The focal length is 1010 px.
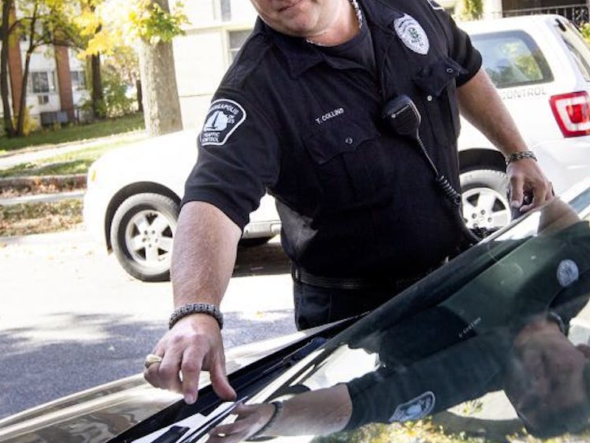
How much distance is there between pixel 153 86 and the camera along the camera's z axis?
40.5ft

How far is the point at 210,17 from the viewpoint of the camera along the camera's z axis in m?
23.5

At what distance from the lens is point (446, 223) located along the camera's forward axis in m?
2.45

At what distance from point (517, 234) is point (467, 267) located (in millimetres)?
183

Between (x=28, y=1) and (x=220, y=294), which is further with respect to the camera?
(x=28, y=1)

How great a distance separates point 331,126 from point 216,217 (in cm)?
38

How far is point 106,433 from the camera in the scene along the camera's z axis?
201 centimetres

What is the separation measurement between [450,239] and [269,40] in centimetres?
65

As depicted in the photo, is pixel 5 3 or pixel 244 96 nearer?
pixel 244 96

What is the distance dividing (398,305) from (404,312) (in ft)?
0.16

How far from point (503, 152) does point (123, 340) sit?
4.18 m

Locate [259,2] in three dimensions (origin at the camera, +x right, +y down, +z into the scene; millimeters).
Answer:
(-81, -497, 2289)

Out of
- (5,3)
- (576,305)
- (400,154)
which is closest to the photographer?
(576,305)

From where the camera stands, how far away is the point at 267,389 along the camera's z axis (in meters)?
1.81

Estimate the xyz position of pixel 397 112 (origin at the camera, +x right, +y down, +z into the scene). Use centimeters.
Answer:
(23, -25, 229)

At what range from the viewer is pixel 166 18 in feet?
39.3

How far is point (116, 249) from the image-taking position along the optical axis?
26.9ft

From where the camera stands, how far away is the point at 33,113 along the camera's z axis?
4600 cm

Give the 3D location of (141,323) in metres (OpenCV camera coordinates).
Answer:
(-1.02, 0.68, 6.94)

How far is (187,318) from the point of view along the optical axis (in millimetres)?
1868

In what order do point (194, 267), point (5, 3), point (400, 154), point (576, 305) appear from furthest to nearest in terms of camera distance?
point (5, 3), point (400, 154), point (194, 267), point (576, 305)

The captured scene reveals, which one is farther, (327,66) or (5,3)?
(5,3)

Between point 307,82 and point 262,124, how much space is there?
170 millimetres
